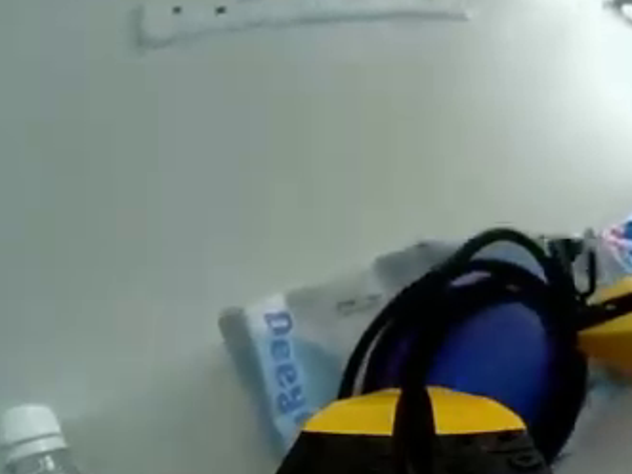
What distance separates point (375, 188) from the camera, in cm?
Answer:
21.9 cm
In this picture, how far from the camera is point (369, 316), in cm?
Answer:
17.4 cm
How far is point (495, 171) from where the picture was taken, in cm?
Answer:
24.2 cm
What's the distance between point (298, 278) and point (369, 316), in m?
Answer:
0.038 m
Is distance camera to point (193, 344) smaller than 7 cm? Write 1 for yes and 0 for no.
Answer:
0
